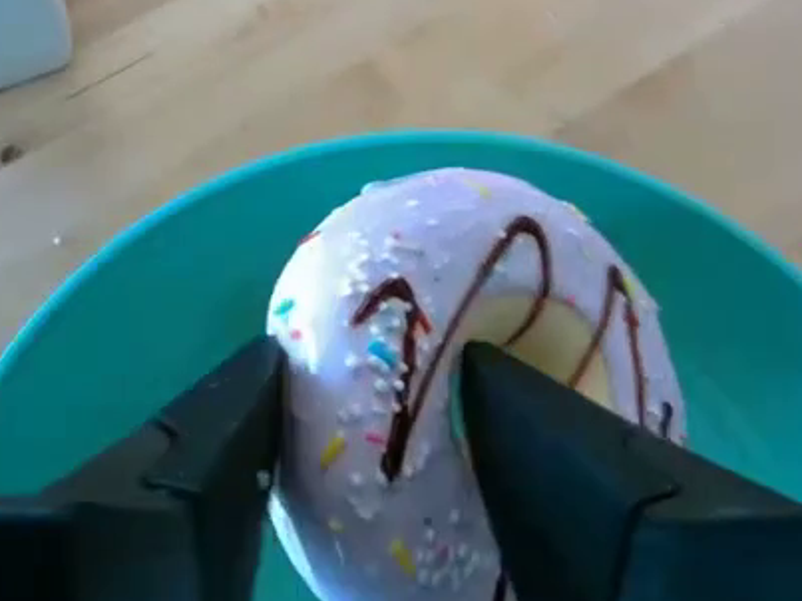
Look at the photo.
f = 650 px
| the pink donut seen at column 450, row 251 sideways distance from gripper (millimeters; use signs: + is right) | +9 |
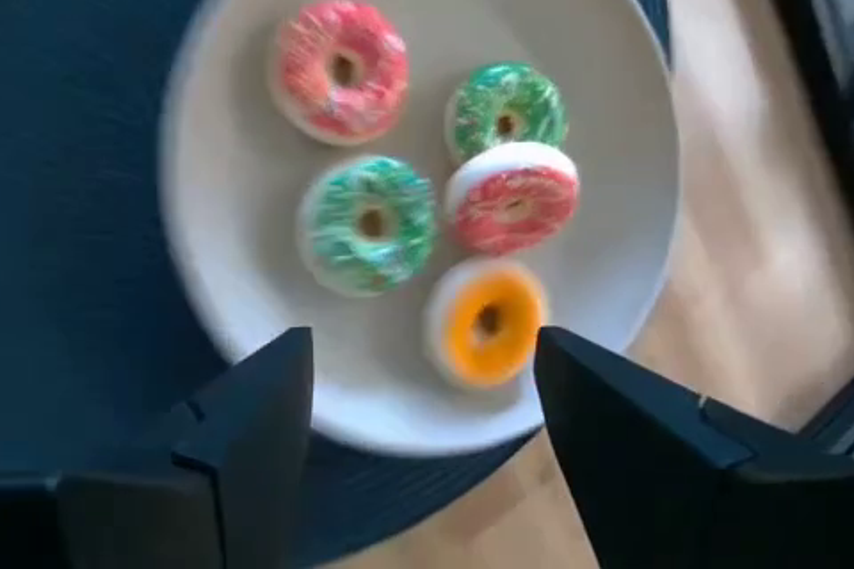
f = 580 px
| the beige plate seen at column 230, row 196 sideways distance from gripper (millimeters; positive means right) | -62 |
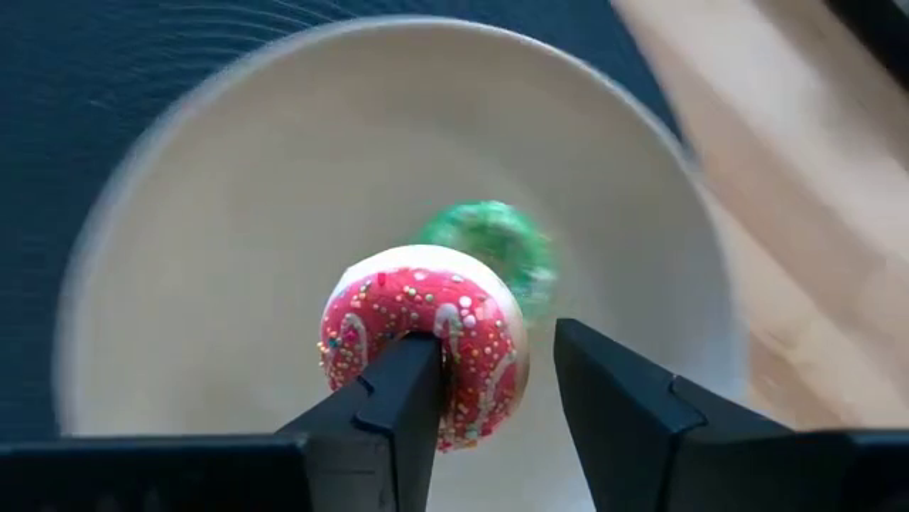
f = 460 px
| the green donut seen at column 489, row 233 sideways distance from gripper (millimeters; count right as positive) | -2 |
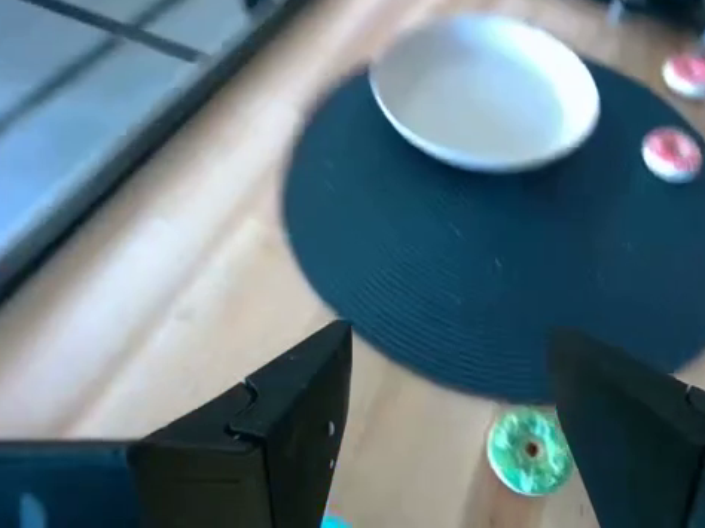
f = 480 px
| the pink donut sideways distance from gripper (millimeters; use signs: + is right) | +208 |
